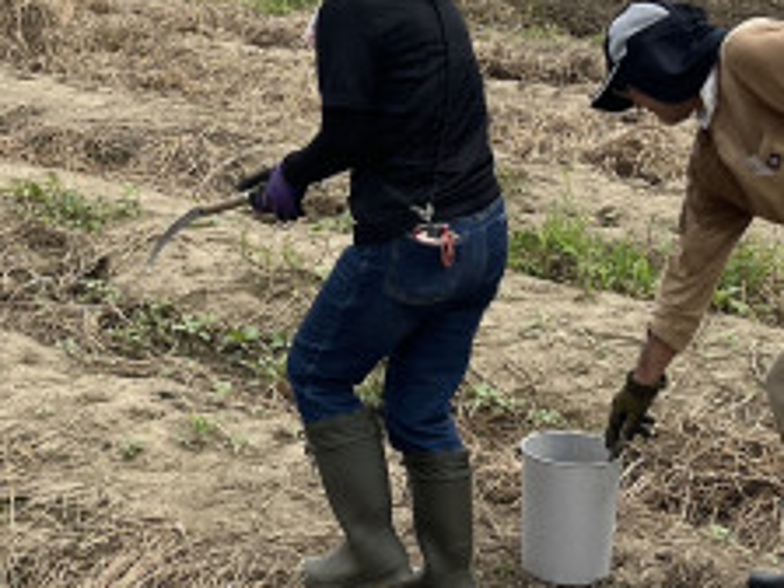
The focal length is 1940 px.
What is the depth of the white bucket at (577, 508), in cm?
442.2
